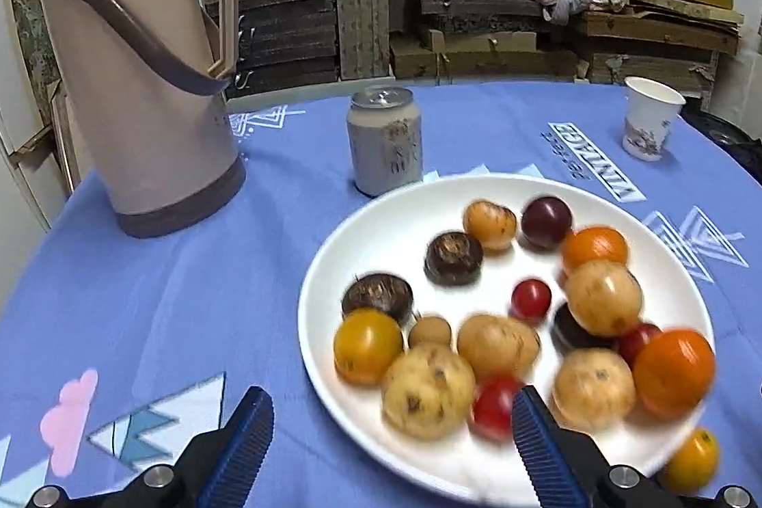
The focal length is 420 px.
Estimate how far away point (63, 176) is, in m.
1.178
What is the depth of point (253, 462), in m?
0.099
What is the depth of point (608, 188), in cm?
37.6
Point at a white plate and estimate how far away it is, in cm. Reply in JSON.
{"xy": [389, 234], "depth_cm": 30.9}
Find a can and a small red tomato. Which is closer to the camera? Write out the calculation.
Can: at (382, 119), depth ≈ 32.6 cm
Small red tomato: at (492, 412), depth ≈ 19.1 cm
Comparison: 19.1 < 32.6
Closer to the camera: small red tomato
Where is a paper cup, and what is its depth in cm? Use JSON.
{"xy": [655, 104], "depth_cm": 36.1}
